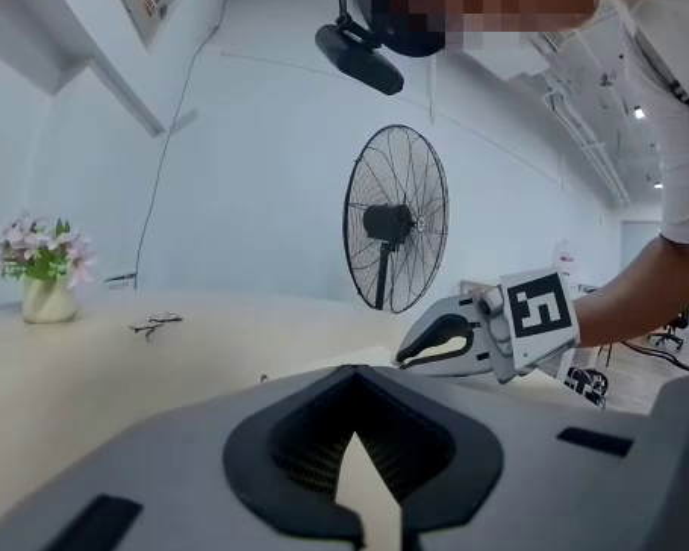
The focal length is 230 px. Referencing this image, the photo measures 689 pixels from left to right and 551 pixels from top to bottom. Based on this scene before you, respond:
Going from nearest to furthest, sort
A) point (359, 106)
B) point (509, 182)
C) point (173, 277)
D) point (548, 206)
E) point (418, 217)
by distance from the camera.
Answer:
point (418, 217) → point (173, 277) → point (359, 106) → point (509, 182) → point (548, 206)

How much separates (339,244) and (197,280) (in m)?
0.92

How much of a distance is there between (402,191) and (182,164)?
4.156 feet

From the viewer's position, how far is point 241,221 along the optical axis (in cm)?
127.5

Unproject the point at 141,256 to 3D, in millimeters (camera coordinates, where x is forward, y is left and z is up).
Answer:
(1072, 1172, 82)

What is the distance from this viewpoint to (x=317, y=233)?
1.43m

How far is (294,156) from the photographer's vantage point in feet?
4.28

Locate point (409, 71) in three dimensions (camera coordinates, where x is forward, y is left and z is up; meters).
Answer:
(1.423, -0.536, 1.690)

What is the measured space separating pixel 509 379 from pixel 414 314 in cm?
162.4

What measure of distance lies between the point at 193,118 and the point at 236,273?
1.01 m

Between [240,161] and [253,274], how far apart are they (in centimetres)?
70.0

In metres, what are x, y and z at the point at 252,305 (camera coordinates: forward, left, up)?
(0.578, 0.241, -0.080)

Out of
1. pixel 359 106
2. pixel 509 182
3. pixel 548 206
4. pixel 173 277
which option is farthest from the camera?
pixel 548 206

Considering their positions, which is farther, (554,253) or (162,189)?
(554,253)

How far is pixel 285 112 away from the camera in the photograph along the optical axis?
1.23m

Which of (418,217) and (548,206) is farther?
(548,206)

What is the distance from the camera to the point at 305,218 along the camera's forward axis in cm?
138.9

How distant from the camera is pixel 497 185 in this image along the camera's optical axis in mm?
1864

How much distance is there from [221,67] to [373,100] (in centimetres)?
109.3

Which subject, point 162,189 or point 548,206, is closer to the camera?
point 162,189

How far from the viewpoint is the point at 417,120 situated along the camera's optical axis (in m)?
1.51

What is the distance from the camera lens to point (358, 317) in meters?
0.57

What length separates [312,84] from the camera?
48.95 inches
